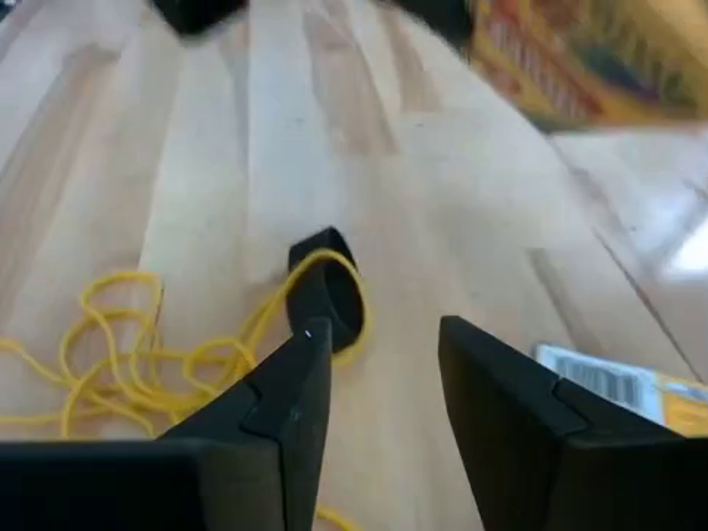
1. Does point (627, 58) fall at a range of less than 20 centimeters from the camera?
yes
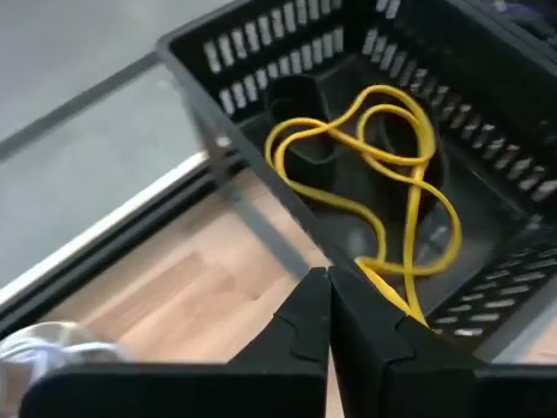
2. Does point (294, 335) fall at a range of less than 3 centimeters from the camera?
no
